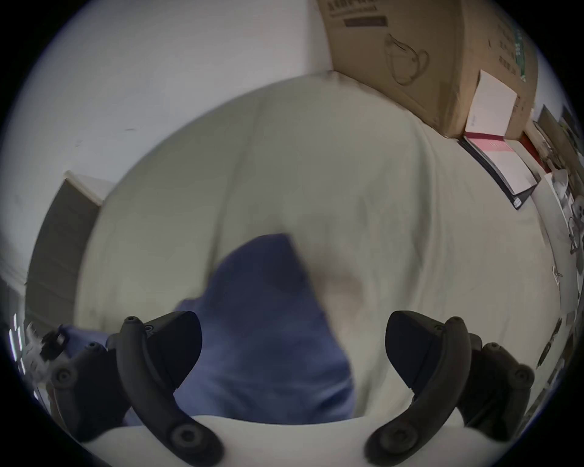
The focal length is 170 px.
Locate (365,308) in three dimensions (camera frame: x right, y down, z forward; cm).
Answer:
(5.7, 5.8, 11.8)

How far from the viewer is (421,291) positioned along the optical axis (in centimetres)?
11.0

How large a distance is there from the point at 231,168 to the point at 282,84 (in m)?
0.408

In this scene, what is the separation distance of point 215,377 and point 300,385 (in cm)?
8.3

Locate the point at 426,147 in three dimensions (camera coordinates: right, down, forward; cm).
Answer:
(18.3, -11.8, 16.9)

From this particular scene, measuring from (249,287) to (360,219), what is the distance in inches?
4.73

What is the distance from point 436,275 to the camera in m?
0.110

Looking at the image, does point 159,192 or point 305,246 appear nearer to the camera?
point 305,246

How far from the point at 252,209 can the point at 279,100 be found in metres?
0.328

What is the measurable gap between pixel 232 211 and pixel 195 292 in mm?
103

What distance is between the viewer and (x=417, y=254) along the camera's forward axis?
123 millimetres

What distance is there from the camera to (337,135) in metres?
0.215

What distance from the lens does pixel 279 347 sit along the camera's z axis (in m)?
0.119

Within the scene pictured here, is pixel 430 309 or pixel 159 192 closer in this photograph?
pixel 430 309

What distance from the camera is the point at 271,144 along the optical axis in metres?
0.243

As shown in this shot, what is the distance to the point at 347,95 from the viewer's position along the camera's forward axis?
27.6 centimetres

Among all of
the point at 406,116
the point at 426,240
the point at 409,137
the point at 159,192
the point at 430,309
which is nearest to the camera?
the point at 430,309

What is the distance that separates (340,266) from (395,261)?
1.90 inches

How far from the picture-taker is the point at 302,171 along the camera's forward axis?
0.198m

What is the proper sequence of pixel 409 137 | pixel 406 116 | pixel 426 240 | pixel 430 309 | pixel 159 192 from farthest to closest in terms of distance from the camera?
pixel 159 192, pixel 406 116, pixel 409 137, pixel 426 240, pixel 430 309

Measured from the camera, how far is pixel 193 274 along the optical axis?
0.173 meters

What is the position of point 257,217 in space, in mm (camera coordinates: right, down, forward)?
(-37, -17, 184)
